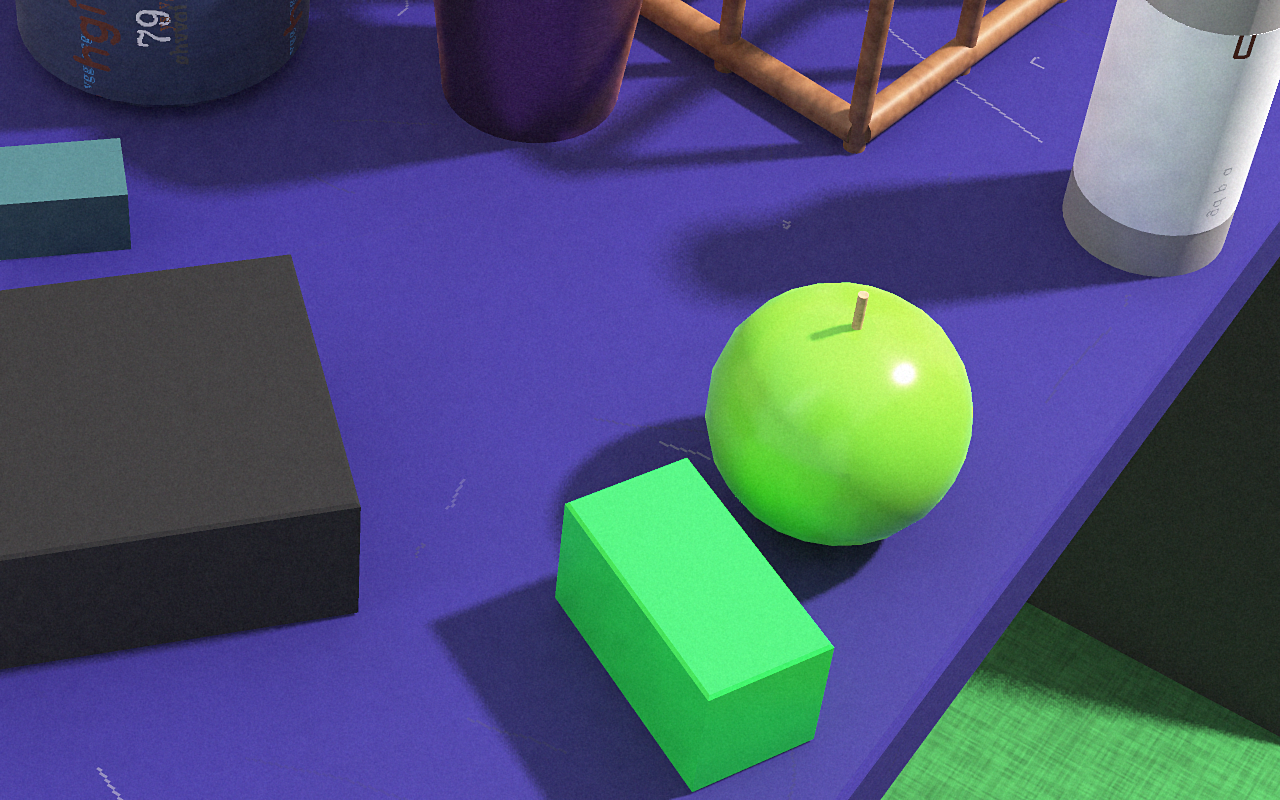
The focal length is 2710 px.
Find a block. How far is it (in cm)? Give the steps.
Pixel: (691, 623)
Edges: (601, 490), (784, 750)
Apparent span = √((784 − 601)² + (750 − 490)²) = 318 px
Physical span ≈ 7.1 cm
Depth = focal length × physical span / apparent span = 2710 × 7.1 / 318 = 60.5 cm
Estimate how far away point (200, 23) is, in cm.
70.8
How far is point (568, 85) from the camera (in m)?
0.721
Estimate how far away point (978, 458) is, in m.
0.669
